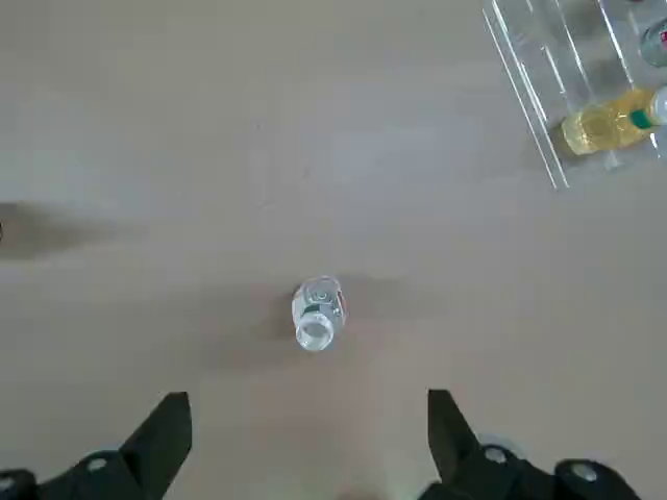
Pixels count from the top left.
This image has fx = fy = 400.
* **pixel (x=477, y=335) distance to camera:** 64 cm
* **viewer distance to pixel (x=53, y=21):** 60 cm
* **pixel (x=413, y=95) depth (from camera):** 60 cm
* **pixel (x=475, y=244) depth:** 62 cm
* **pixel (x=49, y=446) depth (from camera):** 68 cm
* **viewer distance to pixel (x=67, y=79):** 60 cm
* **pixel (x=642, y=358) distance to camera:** 63 cm
